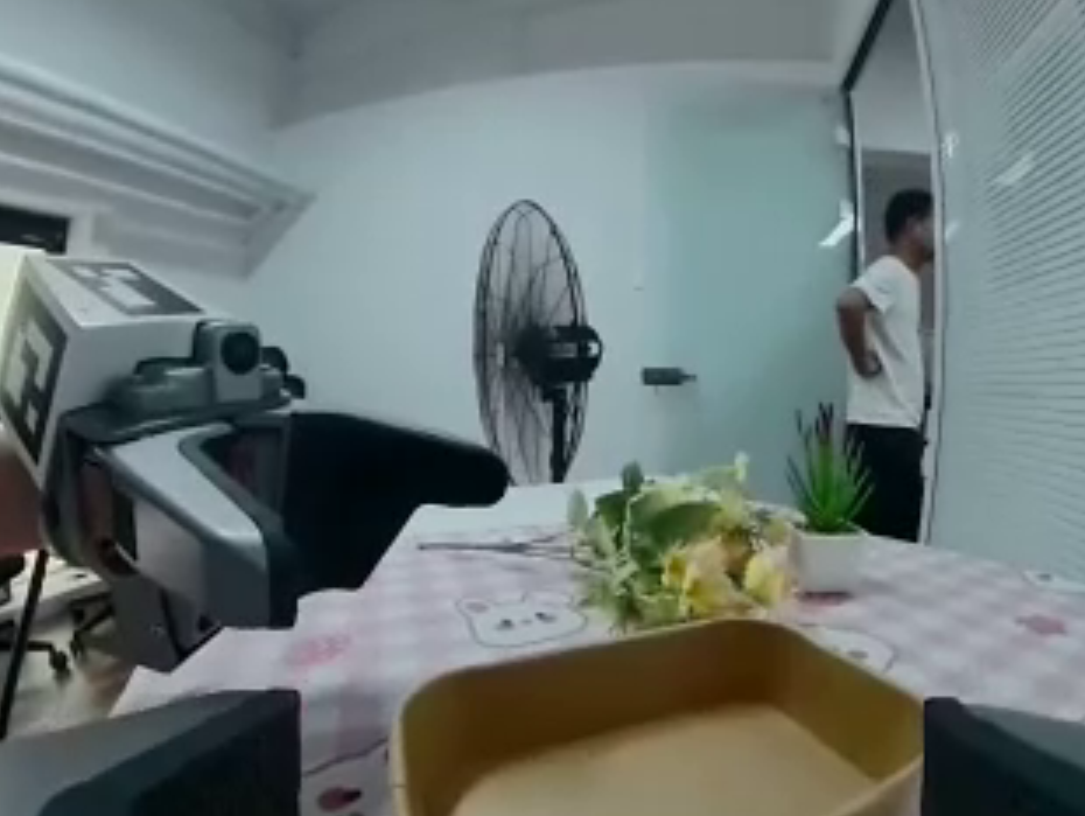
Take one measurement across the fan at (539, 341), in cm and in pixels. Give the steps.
True size: about 33.9 cm
Edges: (474, 341), (600, 341)
Size in the image = 600 - 474 = 126 px
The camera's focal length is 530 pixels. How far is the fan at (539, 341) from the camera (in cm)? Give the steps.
Depth = focal length * true size / size in the image = 530 * 33.9 / 126 = 142.6 cm
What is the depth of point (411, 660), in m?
0.280
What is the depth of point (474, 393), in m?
2.538
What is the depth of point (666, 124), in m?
2.224
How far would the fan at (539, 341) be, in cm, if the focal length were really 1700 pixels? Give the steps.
Depth = focal length * true size / size in the image = 1700 * 33.9 / 126 = 457.4 cm
